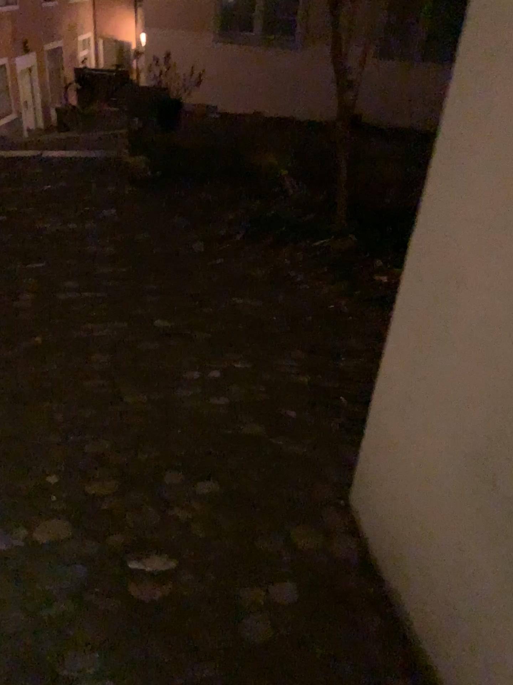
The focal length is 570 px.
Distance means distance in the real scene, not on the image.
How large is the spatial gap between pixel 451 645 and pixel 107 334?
1.93m

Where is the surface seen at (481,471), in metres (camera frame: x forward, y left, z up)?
(1.04, -0.41, -0.25)

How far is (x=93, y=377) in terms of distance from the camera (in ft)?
7.49

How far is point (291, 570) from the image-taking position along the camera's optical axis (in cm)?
152

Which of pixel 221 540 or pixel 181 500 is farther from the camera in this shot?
pixel 181 500

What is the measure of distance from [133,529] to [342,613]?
61 centimetres

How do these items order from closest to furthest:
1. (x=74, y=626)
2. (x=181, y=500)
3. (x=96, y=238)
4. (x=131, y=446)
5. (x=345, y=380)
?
(x=74, y=626) → (x=181, y=500) → (x=131, y=446) → (x=345, y=380) → (x=96, y=238)

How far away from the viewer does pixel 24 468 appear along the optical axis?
70.0 inches

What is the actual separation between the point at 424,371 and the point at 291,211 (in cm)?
343

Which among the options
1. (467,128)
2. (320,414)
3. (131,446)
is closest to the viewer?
(467,128)

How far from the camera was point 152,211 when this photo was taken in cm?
453

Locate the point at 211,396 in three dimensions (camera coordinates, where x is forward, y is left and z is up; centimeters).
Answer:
(224, 17, -24)

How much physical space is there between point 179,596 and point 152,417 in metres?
0.77

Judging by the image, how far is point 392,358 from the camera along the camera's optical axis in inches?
55.0

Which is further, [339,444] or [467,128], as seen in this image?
[339,444]

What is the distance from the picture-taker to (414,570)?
1306 mm

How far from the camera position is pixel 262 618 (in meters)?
1.38

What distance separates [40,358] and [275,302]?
51.2 inches

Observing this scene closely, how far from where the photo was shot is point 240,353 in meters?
2.58

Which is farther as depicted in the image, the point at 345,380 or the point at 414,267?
the point at 345,380

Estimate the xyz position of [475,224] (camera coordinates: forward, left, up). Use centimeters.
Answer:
(102, -39, 20)

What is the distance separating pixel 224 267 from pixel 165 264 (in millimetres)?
362

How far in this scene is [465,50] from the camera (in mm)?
1052
